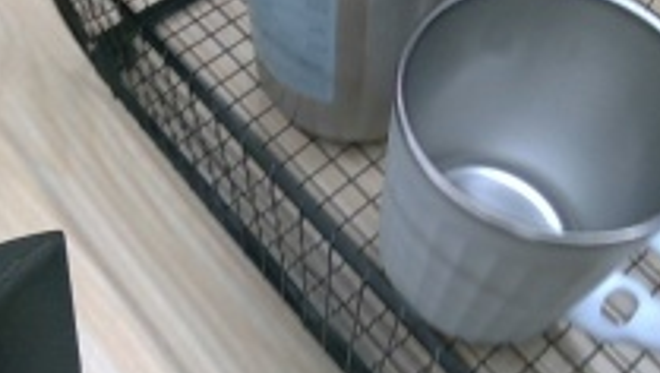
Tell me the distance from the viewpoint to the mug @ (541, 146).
approx. 0.256 metres

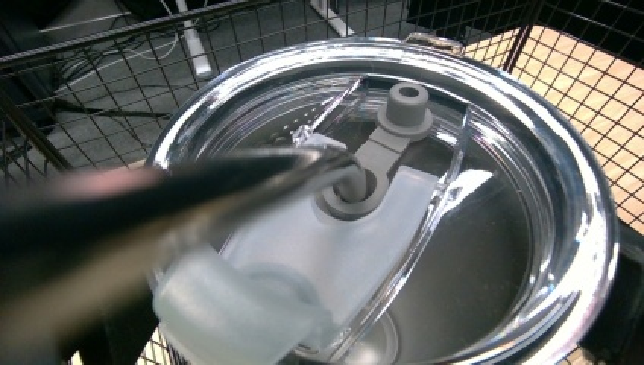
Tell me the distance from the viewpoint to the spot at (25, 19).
approx. 1.471 metres

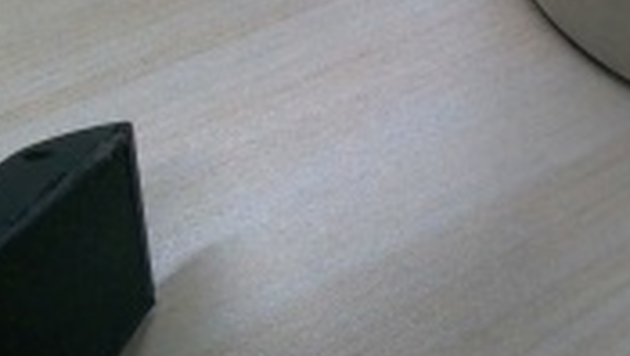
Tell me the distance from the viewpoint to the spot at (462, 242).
approx. 0.100 metres

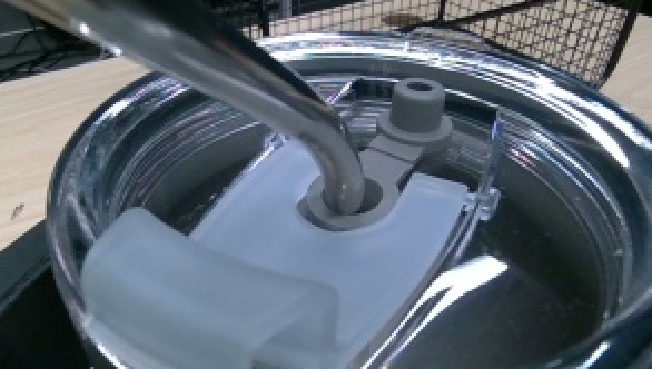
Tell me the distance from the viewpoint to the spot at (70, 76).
approx. 0.465 metres

